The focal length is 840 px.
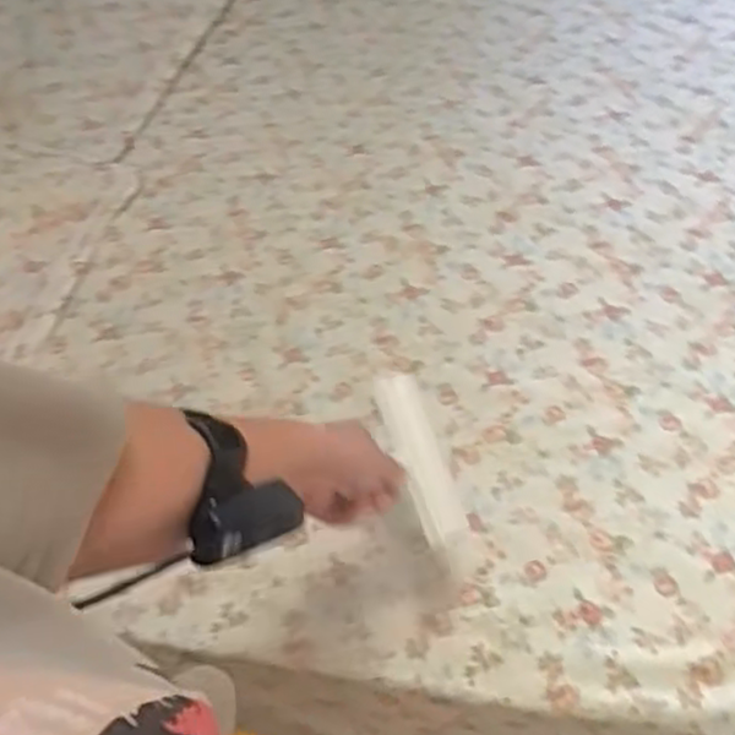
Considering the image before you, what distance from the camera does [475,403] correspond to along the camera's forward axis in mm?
1059

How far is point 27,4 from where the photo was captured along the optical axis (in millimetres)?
1408

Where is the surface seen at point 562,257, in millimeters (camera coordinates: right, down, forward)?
(280, -158, 1152)

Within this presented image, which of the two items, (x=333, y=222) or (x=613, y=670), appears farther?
(x=333, y=222)

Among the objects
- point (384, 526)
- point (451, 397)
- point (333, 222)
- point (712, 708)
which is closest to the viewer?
point (712, 708)

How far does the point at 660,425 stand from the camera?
996 millimetres

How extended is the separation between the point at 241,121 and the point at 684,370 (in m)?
0.804

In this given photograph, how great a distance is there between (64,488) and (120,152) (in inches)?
40.95

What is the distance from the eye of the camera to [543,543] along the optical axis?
0.943m

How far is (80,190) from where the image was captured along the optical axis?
128.4 cm

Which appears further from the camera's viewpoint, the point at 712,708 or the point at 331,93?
the point at 331,93

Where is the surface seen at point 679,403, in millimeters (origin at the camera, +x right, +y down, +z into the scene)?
(388, 43, 1007)

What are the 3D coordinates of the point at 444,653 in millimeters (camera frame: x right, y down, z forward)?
(85, 295, 907)

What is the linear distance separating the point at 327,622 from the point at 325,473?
0.376m

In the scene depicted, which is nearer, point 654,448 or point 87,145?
point 654,448

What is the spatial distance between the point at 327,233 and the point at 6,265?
1.425 ft

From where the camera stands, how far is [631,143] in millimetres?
1240

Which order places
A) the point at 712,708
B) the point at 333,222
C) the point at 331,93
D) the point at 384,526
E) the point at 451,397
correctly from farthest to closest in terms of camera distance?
the point at 331,93 > the point at 333,222 > the point at 451,397 > the point at 384,526 > the point at 712,708

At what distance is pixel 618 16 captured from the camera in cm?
137.9

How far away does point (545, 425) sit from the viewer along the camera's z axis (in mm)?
1027

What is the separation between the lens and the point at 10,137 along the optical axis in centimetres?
131.4

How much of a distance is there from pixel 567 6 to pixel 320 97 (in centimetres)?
47.9

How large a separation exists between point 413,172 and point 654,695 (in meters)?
0.795
